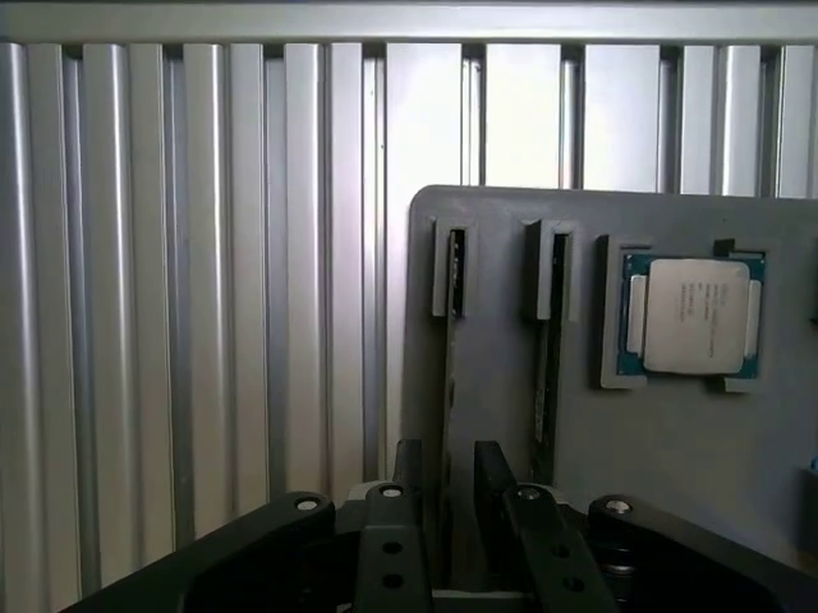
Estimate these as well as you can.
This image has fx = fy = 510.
[request] I need the width of the square chip at pixel (692, 309).
[reply] 5.1 centimetres.
[request] I want to know how far the square chip at pixel (692, 309) is from the camera.
[reply] 18.3 centimetres.
